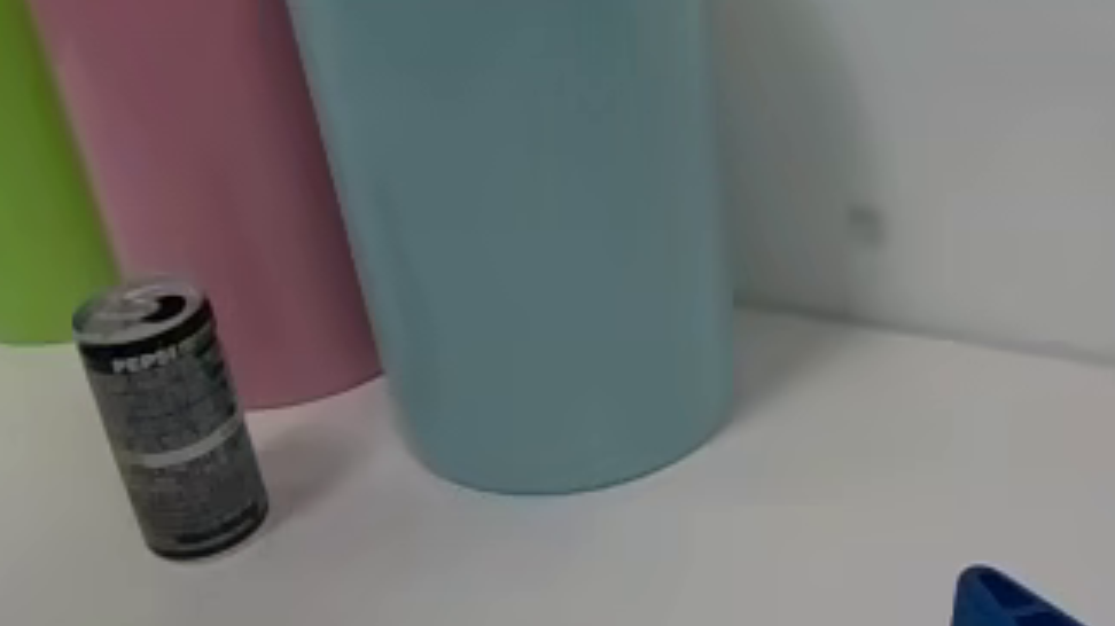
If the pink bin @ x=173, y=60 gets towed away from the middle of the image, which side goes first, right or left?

left

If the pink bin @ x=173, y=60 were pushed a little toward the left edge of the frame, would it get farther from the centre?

yes

